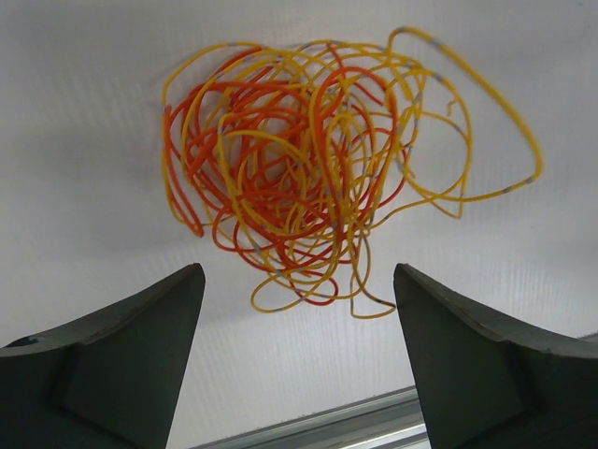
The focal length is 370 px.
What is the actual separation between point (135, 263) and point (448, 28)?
19.4 cm

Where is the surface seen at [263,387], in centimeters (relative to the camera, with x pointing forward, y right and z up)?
(23.3, -1.7, -9.5)

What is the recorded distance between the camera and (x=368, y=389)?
0.25 metres

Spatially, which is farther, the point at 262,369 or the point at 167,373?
the point at 262,369

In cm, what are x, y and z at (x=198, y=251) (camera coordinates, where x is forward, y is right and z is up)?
(19.1, -4.8, -0.6)

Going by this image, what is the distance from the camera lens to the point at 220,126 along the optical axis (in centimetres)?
15.5

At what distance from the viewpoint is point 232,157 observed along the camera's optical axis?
16.8 cm

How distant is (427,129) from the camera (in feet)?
0.61

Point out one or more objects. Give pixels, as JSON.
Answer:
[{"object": "cables", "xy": [308, 159]}]

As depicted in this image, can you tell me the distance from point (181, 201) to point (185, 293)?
66 millimetres

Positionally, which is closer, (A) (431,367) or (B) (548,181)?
(A) (431,367)

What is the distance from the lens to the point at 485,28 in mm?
172

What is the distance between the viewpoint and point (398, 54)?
170mm

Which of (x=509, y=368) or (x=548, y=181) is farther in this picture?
(x=548, y=181)

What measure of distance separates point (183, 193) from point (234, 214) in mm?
26

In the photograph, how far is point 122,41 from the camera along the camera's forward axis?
15.0 cm

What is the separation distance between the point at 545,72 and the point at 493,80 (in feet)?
0.10

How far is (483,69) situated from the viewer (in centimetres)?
18.0
